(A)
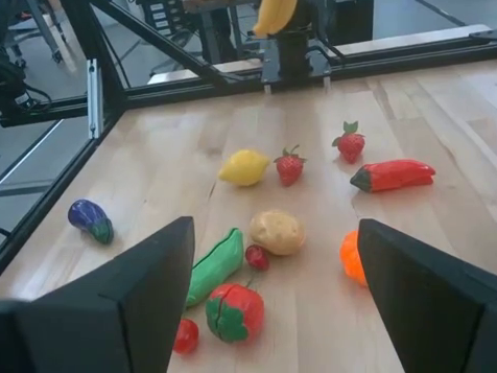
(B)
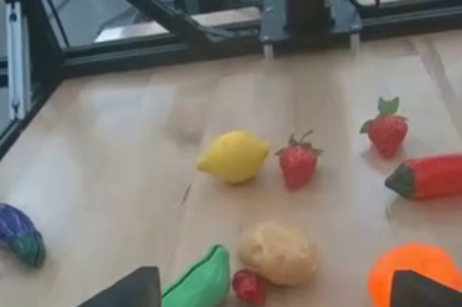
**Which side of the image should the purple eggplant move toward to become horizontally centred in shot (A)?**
right

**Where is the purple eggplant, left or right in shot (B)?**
left

